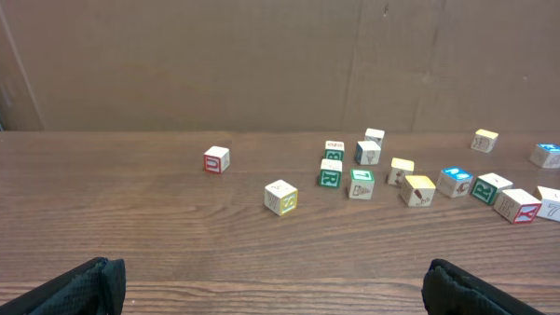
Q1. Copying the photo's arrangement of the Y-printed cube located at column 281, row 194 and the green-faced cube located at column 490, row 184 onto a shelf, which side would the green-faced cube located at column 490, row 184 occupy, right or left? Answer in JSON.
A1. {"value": "right"}

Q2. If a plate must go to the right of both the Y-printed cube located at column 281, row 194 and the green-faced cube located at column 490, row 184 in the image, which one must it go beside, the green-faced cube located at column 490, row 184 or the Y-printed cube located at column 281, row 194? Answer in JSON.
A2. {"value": "the green-faced cube"}

